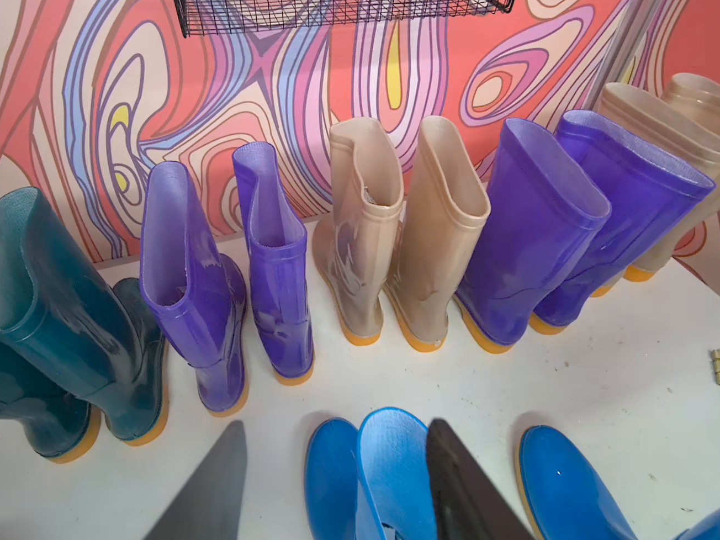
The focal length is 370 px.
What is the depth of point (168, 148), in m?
0.594
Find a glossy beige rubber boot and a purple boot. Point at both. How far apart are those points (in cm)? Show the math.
Glossy beige rubber boot: at (354, 236), depth: about 39.4 cm
Purple boot: at (192, 282), depth: about 28.1 cm
Gap across the image: about 13.2 cm
Depth gap = 39.4 - 28.1 = 11.3 cm
Total distance = sqrt(gap across the image^2 + depth gap^2) = sqrt(13.2^2 + 11.3^2) = 17.4 cm
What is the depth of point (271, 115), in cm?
61.6
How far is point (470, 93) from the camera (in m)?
0.706
